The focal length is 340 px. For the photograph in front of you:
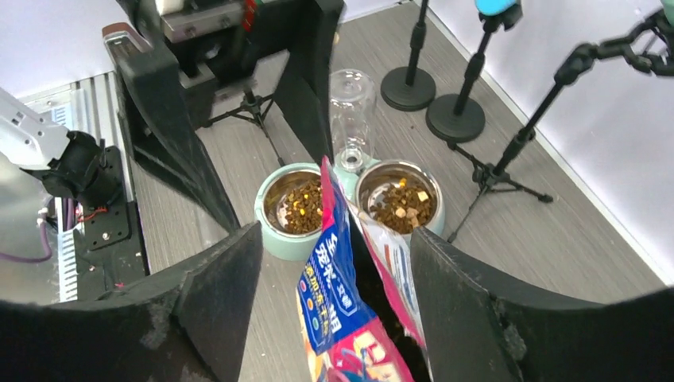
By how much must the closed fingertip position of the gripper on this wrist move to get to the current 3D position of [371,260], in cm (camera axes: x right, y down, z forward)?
(2.5, 2.9, 8.1)

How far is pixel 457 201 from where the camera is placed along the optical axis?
578 mm

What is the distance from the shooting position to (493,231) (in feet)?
1.810

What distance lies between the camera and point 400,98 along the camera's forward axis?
66.6 cm

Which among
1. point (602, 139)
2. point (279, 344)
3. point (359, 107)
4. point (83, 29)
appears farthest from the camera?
point (83, 29)

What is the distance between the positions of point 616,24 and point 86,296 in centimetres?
86.3

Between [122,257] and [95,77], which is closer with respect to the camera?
[122,257]

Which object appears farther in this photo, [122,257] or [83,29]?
[83,29]

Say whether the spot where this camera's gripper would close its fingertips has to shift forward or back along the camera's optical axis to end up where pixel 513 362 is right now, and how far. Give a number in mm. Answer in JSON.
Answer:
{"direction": "back", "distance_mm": 89}

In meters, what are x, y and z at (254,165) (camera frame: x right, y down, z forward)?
(-0.153, -0.049, 0.624)

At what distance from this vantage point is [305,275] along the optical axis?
1.162 ft

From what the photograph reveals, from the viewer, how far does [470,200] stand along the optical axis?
57.8cm

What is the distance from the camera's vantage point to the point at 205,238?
0.537 m

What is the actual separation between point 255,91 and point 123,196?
310 mm

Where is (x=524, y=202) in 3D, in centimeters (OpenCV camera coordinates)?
(31.1, 1.8, 57.3)

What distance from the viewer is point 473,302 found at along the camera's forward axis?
7.2 centimetres

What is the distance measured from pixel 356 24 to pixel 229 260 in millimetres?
804

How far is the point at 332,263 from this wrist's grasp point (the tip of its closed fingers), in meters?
0.132

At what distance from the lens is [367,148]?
53.5cm

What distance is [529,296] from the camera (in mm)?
71

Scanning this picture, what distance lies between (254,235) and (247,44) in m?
0.121

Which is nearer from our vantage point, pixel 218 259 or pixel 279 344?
pixel 218 259

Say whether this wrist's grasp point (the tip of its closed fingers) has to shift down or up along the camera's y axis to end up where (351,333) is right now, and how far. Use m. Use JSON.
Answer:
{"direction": "down", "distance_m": 0.087}

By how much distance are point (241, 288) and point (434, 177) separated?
525 mm

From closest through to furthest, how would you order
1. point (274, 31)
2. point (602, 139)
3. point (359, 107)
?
point (274, 31) → point (359, 107) → point (602, 139)

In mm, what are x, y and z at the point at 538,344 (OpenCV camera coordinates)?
(31, 24, 54)

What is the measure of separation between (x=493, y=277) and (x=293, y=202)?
48.4 centimetres
